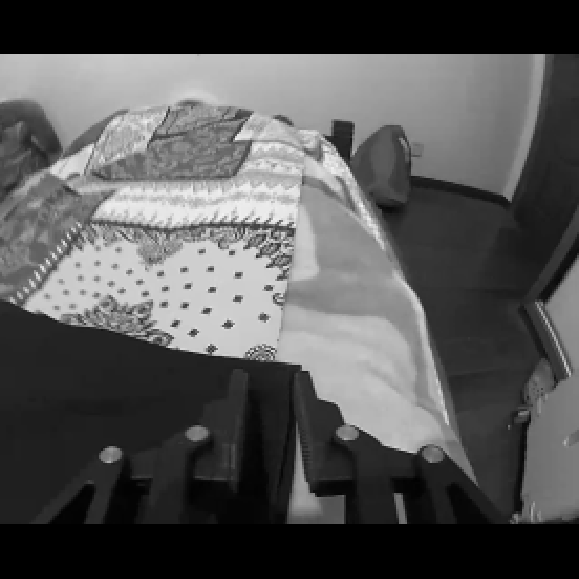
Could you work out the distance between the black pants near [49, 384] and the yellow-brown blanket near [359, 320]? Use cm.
roughly 21.3 cm

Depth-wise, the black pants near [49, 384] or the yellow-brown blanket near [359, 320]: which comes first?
It's the black pants.

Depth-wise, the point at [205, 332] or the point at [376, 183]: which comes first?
It looks like the point at [205, 332] is nearer.

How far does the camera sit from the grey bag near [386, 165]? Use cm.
Somewhere near 119.6 cm.

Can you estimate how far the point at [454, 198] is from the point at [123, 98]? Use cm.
202.5 cm or so.

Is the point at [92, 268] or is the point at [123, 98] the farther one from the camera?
That's the point at [123, 98].

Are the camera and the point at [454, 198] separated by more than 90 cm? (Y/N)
Y

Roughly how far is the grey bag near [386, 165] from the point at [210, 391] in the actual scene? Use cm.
134.1 cm

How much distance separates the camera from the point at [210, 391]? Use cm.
About 13.5 cm.

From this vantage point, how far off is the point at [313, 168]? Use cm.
Somewhere near 37.4 cm.

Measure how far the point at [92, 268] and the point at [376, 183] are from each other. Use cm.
Estimated: 125.3 cm.

